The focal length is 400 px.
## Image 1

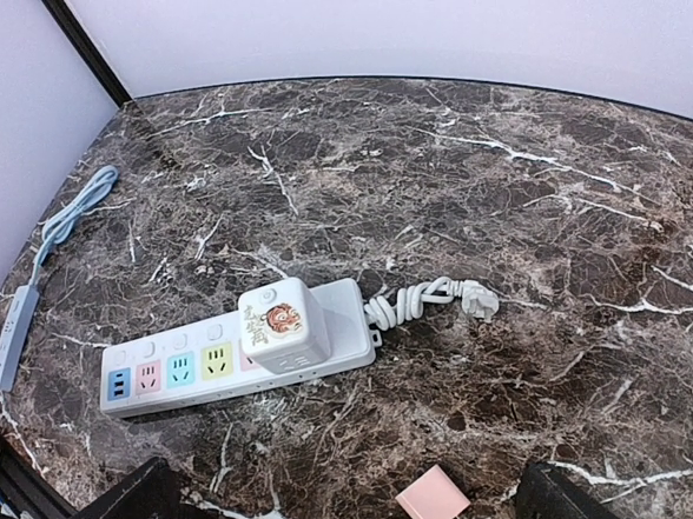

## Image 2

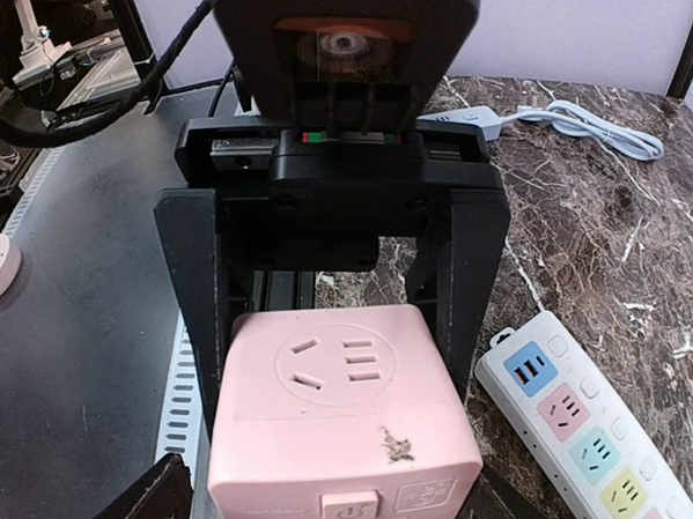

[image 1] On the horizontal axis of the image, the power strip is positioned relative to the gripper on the left.
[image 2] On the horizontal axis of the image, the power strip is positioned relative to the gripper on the right.
